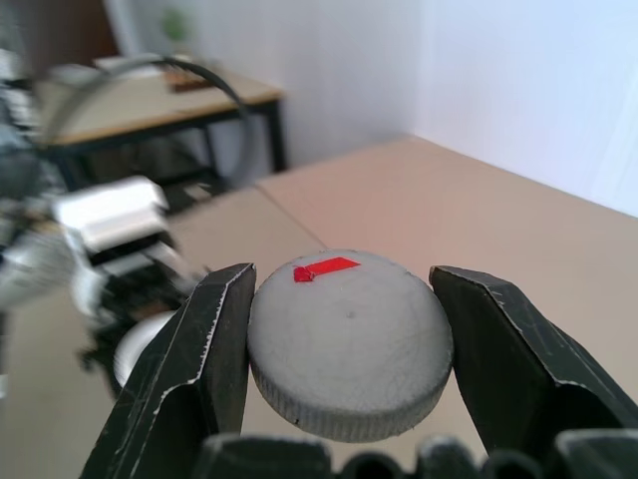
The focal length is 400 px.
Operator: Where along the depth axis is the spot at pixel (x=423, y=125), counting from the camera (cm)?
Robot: Approximately 90.9 centimeters.
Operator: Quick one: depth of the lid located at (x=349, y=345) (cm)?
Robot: Close to 8.1 centimeters.
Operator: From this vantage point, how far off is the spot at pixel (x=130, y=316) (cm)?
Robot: Estimated at 20.0 centimeters.
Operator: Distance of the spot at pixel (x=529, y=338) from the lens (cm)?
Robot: Looks like 6.3 centimeters.
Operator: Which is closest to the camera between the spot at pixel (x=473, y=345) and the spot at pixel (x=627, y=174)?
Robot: The spot at pixel (x=473, y=345), I think.
